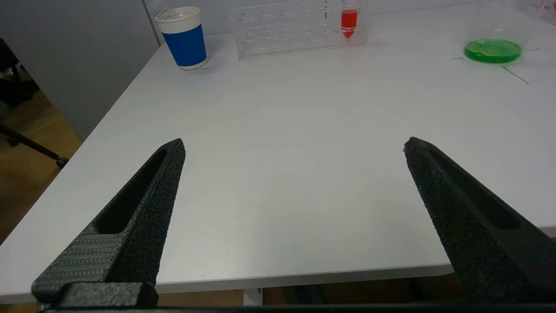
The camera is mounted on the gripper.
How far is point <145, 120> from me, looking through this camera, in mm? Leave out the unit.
412
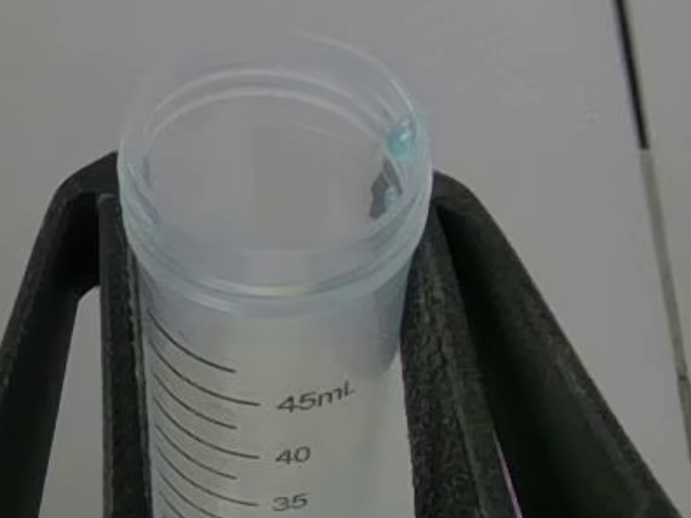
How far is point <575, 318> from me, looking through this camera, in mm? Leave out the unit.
483
